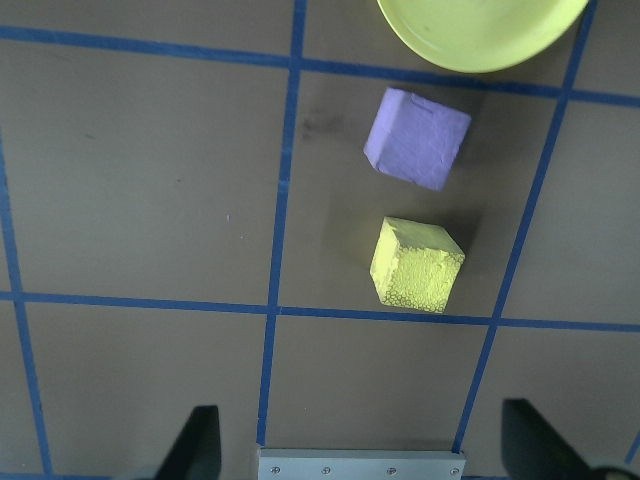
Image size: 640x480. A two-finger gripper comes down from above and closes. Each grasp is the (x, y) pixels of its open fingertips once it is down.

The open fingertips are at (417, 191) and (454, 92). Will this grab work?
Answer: Yes

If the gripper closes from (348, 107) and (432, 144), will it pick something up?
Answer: No

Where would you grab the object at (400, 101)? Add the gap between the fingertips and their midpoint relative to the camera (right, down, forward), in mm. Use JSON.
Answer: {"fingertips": [[400, 182], [435, 89]], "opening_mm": 81, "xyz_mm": [78, -85, 385]}

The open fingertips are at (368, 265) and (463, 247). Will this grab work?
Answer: Yes

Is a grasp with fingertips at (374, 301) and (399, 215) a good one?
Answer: Yes

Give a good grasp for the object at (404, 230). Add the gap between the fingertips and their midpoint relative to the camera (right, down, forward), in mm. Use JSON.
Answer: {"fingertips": [[366, 277], [459, 244]], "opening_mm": 90, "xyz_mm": [82, 20, 424]}

